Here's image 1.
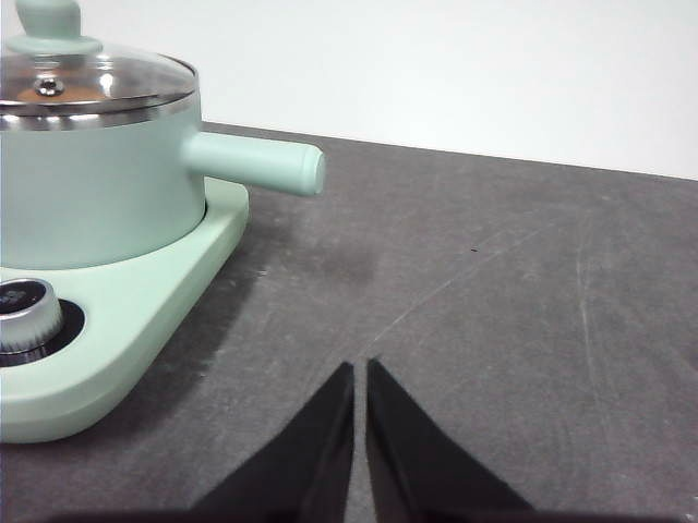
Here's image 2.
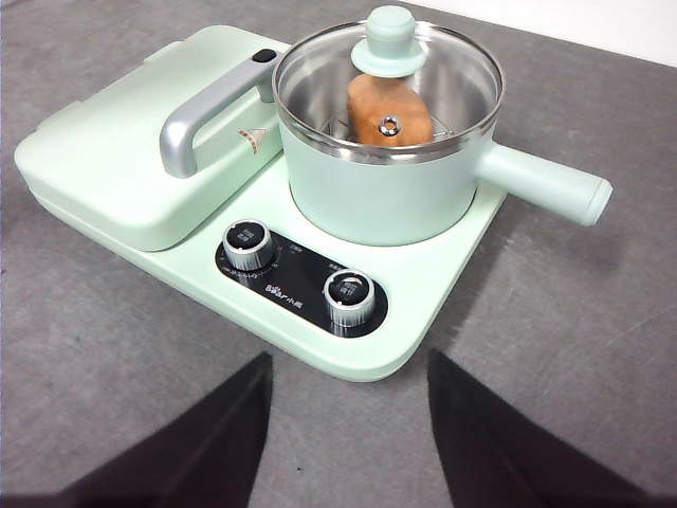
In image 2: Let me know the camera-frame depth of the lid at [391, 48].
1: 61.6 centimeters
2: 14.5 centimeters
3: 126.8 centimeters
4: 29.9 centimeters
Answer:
4
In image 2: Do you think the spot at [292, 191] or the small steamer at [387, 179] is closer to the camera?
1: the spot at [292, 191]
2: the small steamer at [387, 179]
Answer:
2
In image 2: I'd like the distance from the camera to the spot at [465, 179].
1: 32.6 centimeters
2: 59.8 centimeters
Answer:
1
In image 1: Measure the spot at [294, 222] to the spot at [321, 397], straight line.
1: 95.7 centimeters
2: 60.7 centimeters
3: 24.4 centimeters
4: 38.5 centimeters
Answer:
4
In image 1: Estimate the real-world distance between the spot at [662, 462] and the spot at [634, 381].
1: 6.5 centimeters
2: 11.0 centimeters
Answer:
1
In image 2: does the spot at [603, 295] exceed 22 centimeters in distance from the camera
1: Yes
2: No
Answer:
1
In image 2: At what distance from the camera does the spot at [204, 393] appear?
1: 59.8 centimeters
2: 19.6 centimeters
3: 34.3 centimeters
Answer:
3
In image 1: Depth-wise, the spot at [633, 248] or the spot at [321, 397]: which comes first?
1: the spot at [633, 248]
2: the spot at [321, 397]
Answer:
2
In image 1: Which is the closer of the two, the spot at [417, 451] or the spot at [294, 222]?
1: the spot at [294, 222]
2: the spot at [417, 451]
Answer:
2
